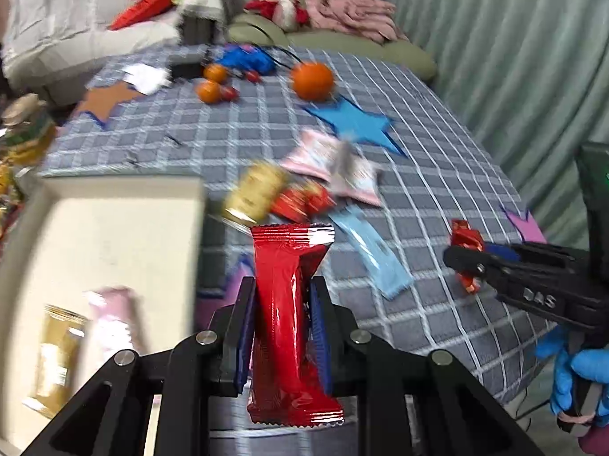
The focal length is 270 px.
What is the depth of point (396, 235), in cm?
27.4
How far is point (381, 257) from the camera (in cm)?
23.9
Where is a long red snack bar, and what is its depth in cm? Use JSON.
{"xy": [288, 336], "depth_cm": 9.7}
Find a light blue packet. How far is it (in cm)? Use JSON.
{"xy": [372, 256], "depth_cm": 24.0}
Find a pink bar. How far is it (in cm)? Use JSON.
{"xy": [110, 322], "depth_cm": 16.6}
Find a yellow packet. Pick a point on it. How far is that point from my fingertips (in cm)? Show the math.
Where the fingertips would meet: pixel (281, 288), depth ≈ 13.1 cm
Yellow packet: pixel (257, 189), depth ≈ 26.8 cm
Ahead = object depth − fingertip depth = 26.8 − 13.1 = 13.7 cm
Right of the fingertips ≈ -2.4 cm
Down from the fingertips ≈ -6.2 cm
Distance = √(ahead² + right² + down²) = √(13.7² + (-2.4)² + (-6.2)²) = 15.2 cm
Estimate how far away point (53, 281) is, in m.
0.182
